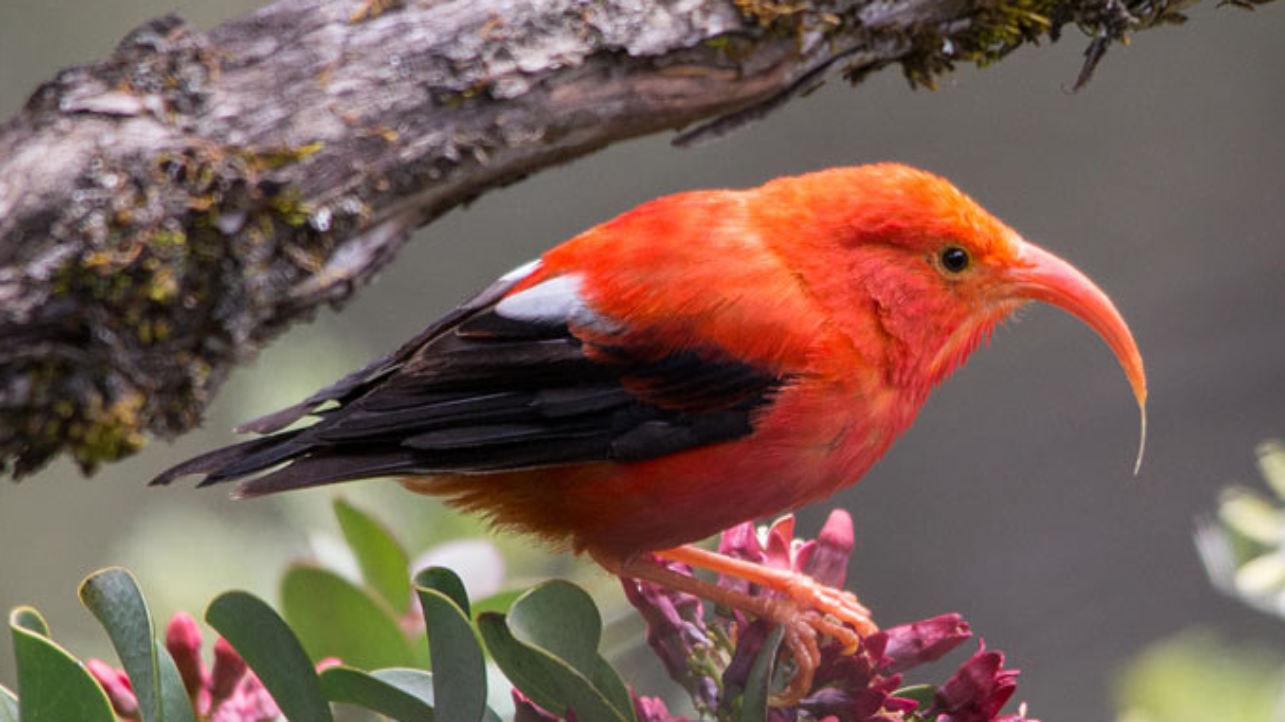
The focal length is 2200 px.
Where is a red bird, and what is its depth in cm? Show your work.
Position in the image: (687, 376)
Edges: (154, 484), (1086, 279)
Size in pixels = sqrt((1086 - 154)^2 + (484 - 279)^2) = 954 px
Real size: about 14.5 cm
Depth = focal length * real size / size in pixels = 2200 * 14.5 / 954 = 33.4 cm
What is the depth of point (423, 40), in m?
0.317
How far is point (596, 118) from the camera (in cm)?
31.9
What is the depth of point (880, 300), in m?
0.344
